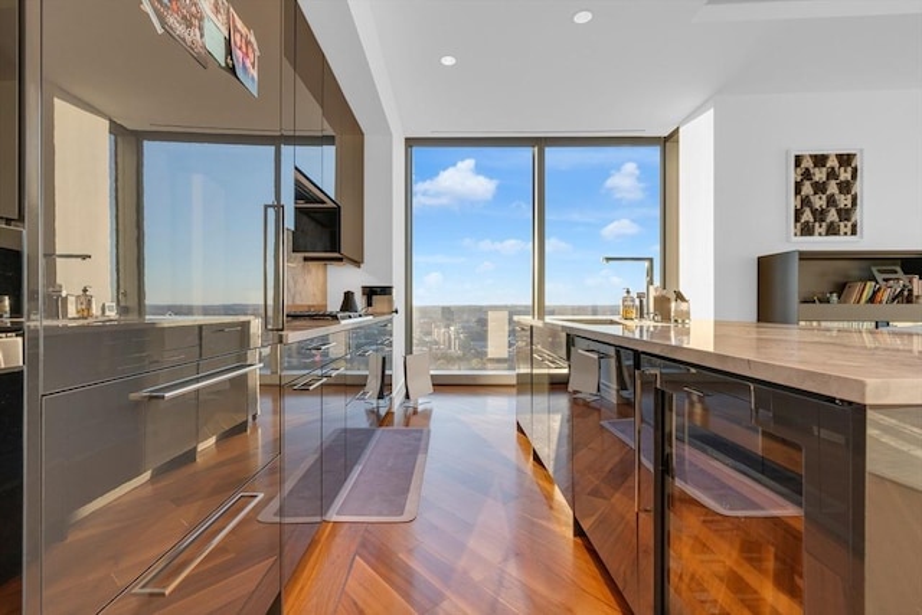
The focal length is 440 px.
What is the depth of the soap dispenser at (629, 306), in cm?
269.7
